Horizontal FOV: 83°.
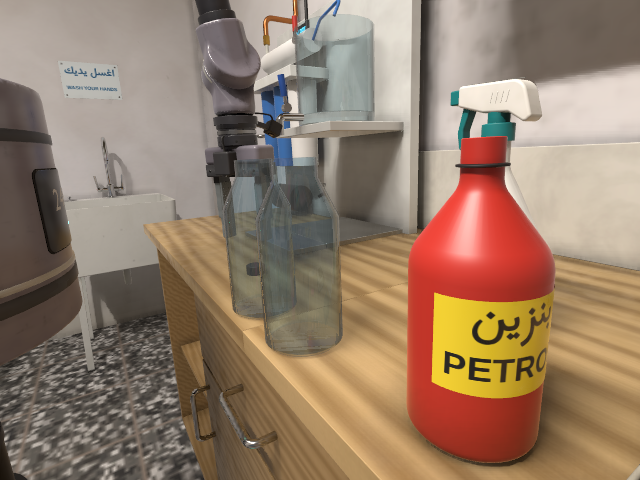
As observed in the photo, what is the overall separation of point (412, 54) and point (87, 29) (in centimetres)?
220.0

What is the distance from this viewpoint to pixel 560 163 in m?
0.65

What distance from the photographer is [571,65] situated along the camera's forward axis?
0.64m

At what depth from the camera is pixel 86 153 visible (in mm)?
2225

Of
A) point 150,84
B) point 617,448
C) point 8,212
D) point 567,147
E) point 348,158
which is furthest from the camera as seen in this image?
point 150,84

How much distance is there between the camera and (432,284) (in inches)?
8.97

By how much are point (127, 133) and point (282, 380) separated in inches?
96.19

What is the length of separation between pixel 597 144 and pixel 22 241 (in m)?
0.80

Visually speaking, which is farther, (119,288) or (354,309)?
(119,288)

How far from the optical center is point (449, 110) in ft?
2.83

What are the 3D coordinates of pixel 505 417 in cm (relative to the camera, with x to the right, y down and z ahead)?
(11.5, 11.0, 22.6)

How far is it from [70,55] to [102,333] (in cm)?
169.0

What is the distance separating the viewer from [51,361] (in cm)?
204.0

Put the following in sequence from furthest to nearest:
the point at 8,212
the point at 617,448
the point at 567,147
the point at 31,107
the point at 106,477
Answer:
the point at 106,477 > the point at 567,147 > the point at 31,107 > the point at 8,212 > the point at 617,448

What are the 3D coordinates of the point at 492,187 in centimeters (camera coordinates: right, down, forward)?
(10.7, -3.2, 22.5)

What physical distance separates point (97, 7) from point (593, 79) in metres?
2.57

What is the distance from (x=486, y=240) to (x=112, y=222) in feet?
6.48

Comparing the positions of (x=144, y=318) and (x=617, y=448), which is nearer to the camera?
(x=617, y=448)

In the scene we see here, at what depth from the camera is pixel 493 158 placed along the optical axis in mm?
222

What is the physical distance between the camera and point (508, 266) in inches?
8.15

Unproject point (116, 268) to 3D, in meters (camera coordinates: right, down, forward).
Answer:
(-1.054, 0.148, 1.884)

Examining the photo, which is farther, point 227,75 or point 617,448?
point 227,75

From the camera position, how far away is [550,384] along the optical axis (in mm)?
315
